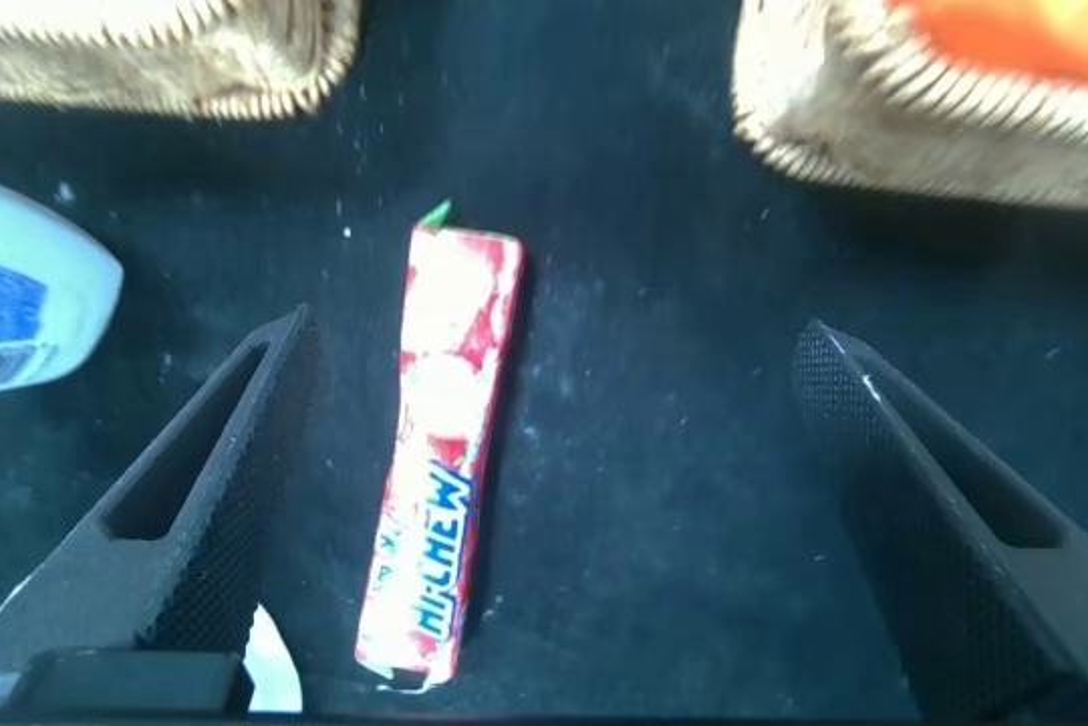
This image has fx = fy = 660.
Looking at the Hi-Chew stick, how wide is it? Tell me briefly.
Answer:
Around 2.5 centimeters, I'd say.
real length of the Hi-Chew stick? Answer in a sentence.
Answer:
It measures roughly 12.8 centimeters.
